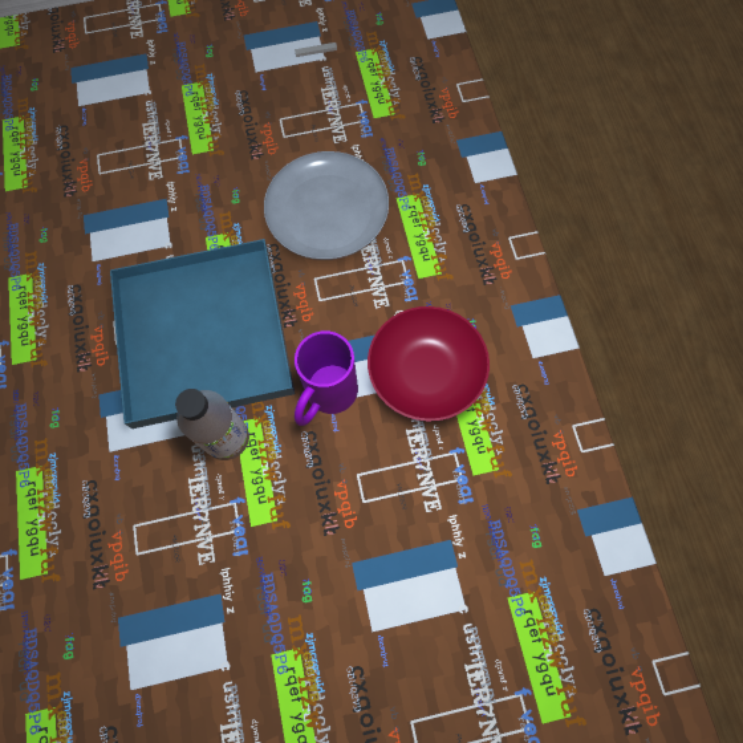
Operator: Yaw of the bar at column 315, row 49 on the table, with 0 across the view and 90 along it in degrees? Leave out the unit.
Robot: 12
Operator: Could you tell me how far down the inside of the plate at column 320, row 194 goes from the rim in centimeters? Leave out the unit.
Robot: 2.0
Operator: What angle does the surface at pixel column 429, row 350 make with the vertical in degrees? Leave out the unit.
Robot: 90
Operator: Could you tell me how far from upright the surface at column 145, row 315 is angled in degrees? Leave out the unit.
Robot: 90
